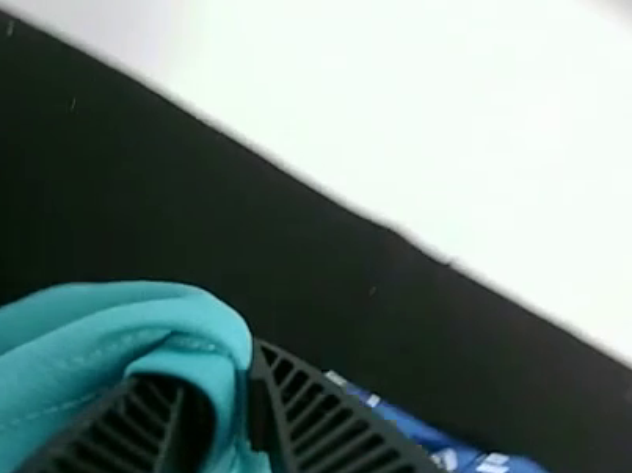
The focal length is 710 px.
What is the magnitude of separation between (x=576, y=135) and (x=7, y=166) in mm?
341

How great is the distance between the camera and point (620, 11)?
397 mm

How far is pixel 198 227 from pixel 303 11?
143 millimetres

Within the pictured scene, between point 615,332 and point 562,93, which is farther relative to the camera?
point 615,332

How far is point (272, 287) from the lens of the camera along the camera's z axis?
428 mm

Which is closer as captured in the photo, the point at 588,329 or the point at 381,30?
the point at 381,30

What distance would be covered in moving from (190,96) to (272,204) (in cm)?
9.5

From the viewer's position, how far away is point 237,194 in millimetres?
449

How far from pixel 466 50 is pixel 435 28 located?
0.93 inches

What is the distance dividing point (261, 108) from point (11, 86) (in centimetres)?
15.8

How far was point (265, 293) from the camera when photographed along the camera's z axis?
0.424 meters

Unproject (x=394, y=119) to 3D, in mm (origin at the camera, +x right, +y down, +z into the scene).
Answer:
(51, -76, 468)

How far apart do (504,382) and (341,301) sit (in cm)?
12.1

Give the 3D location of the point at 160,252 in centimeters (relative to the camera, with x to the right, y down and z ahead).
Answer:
(-8.9, 1.0, 40.5)

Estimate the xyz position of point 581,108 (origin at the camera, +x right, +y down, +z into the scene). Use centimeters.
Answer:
(15.8, -7.7, 44.2)

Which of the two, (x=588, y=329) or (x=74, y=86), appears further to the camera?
(x=588, y=329)

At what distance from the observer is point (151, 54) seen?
45.8 centimetres

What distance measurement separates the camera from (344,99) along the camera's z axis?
463 mm

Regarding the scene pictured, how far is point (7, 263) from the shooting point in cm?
36.1

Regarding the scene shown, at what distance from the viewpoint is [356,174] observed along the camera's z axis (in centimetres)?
50.2

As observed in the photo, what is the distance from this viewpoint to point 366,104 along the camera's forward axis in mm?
463
